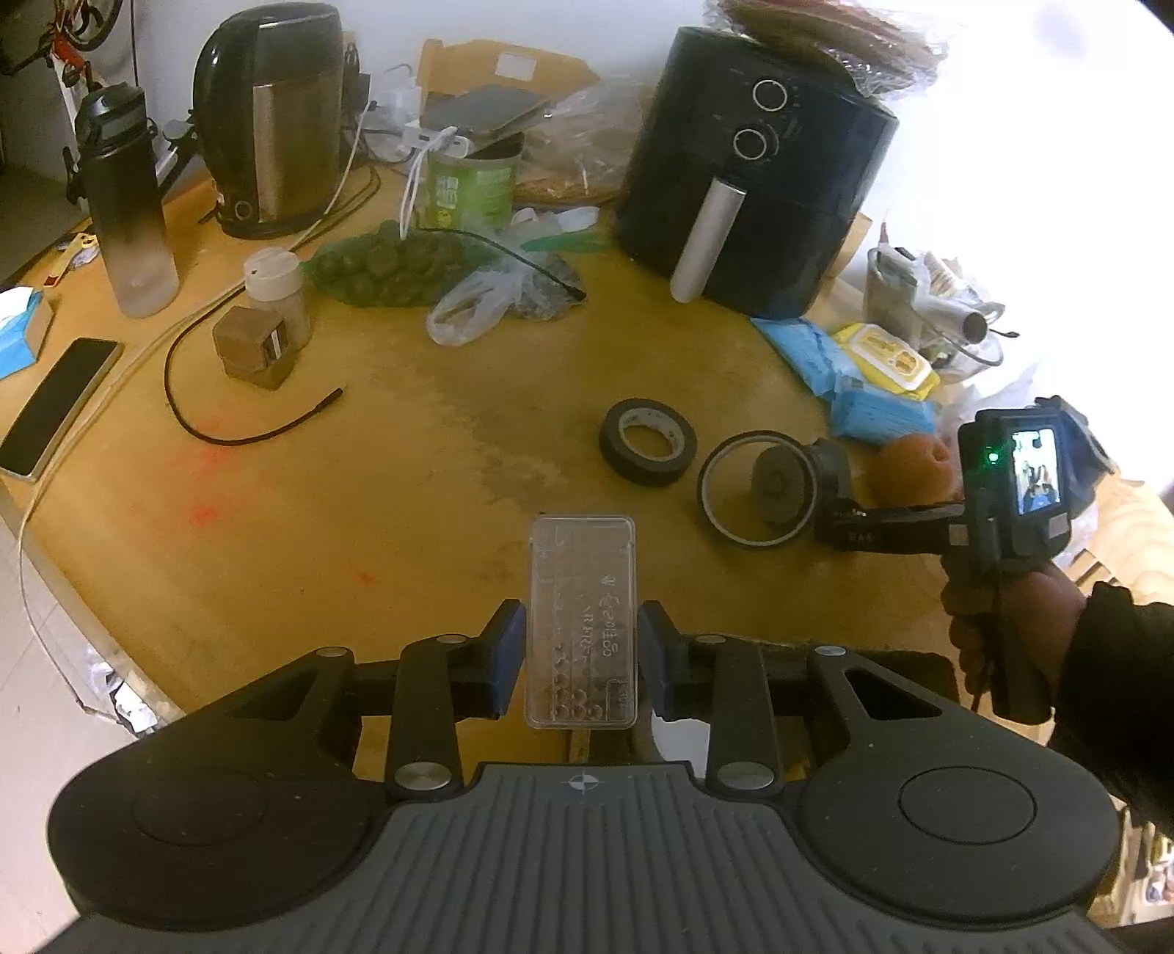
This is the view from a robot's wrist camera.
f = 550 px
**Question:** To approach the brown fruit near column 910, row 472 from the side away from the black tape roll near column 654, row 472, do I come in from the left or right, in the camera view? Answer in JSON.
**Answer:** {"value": "right"}

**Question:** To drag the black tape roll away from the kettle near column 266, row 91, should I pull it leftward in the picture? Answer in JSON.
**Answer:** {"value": "no"}

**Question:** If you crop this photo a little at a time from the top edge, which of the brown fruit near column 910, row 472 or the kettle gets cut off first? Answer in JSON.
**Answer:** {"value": "the kettle"}

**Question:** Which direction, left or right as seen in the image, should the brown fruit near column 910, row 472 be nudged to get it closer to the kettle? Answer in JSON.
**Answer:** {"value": "left"}

